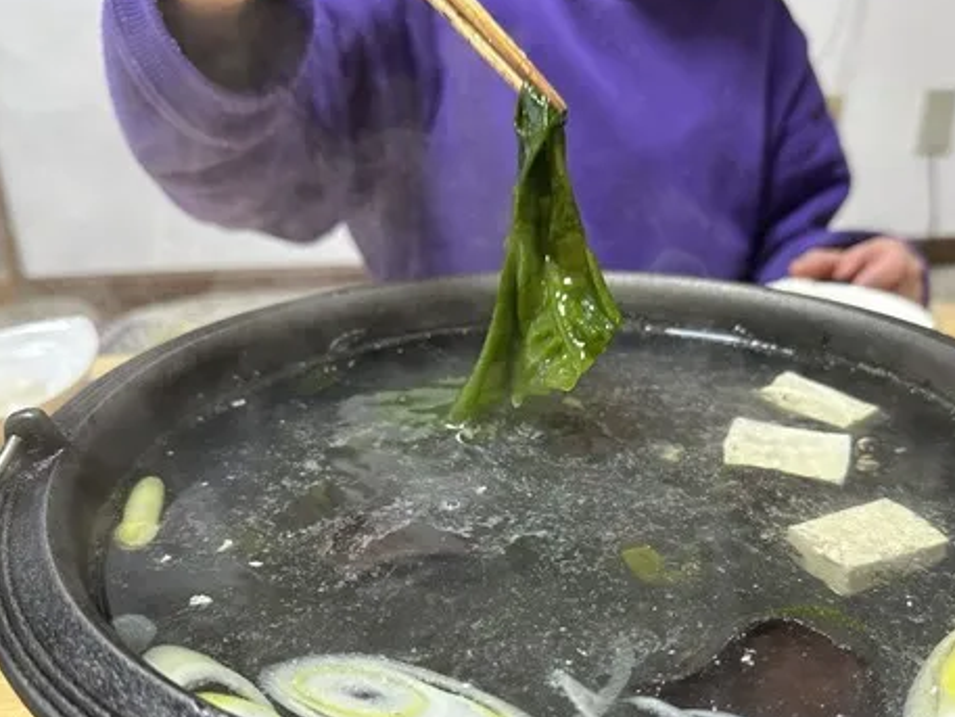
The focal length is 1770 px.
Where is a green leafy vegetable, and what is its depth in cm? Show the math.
Pixel: (542, 281)
Edge pixels: (521, 402), (554, 109)
Apparent size = √((554 − 521)² + (402 − 109)²) = 295 px
Physical size ≈ 9.4 cm
Depth = focal length × physical size ÷ apparent size = 1770 × 9.4 ÷ 295 = 56.4 cm
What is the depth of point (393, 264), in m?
0.77
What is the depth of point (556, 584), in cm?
50.7
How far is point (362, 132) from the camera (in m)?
0.74
